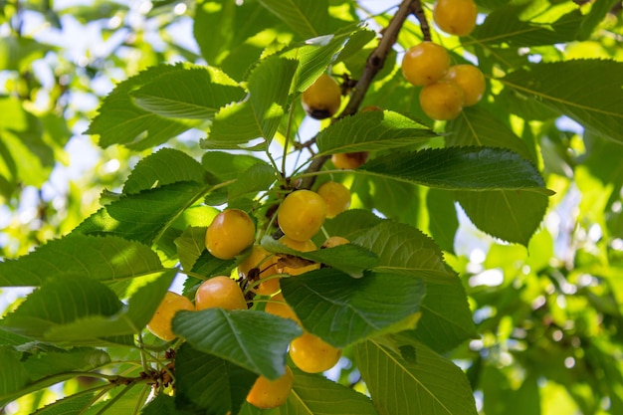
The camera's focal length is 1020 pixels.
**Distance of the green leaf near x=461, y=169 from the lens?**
0.436 m

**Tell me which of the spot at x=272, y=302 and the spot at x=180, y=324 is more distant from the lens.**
the spot at x=272, y=302

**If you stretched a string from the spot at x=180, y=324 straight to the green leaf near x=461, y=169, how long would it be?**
0.144 m

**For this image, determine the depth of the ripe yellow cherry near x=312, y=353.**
0.412 m

